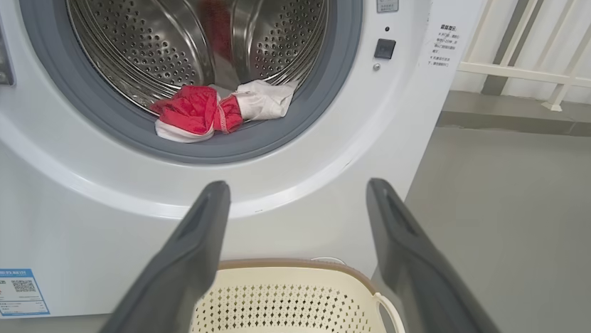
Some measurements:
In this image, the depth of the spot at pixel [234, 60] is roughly 709 millimetres.
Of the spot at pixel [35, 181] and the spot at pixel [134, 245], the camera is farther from the spot at pixel [134, 245].
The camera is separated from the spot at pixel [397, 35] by 381 millimetres.
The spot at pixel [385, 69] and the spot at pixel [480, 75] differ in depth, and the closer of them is the spot at pixel [385, 69].
